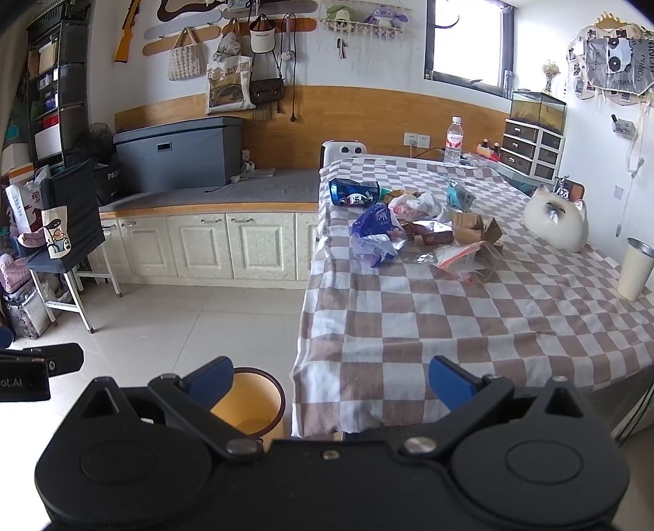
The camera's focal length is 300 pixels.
- sensor-to-white cat-shaped ornament at [555, 220] distance (m): 0.52
- sensor-to-crushed blue can at [354, 191] distance (m): 0.59
- sensor-to-spot at pixel [104, 104] distance (m): 1.35
- sensor-to-checked tablecloth at [450, 327] distance (m): 0.31
- sensor-to-spot at pixel [354, 126] distance (m): 1.68
- sensor-to-spot at pixel [492, 93] distance (m): 1.54
